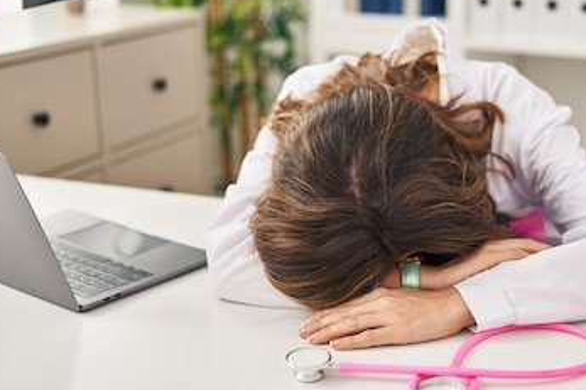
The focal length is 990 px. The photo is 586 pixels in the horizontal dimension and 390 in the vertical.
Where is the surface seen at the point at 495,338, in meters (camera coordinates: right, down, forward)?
(0.24, 0.17, 1.17)

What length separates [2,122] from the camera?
7.25 feet

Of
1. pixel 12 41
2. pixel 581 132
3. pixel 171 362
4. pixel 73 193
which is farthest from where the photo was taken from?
pixel 581 132

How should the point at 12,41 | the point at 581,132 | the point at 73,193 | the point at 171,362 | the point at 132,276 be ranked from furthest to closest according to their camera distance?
the point at 581,132
the point at 12,41
the point at 73,193
the point at 132,276
the point at 171,362

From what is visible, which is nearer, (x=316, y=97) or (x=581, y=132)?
(x=316, y=97)

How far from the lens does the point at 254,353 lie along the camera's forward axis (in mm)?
1149

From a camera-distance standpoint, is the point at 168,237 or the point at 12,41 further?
the point at 12,41

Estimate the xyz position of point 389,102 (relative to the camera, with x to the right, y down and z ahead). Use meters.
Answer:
(0.12, -0.12, 1.22)

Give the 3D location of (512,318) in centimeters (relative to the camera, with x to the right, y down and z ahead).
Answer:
(26, 15, 117)

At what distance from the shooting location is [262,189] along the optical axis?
138 centimetres

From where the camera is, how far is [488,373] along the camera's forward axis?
3.45 ft

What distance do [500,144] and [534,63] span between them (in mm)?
1531

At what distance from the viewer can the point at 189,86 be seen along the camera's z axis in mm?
2853

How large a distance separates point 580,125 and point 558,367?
1.92 meters

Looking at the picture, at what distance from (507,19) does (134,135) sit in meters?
1.02

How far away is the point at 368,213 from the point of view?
1143 millimetres

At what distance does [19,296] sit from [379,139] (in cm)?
53

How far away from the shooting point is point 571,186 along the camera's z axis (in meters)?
1.35

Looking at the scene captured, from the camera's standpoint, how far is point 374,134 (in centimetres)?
118

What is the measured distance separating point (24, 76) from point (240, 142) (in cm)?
124

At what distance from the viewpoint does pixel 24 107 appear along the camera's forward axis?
2.26 meters

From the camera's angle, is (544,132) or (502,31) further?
(502,31)

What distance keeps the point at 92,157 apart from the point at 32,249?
125 centimetres
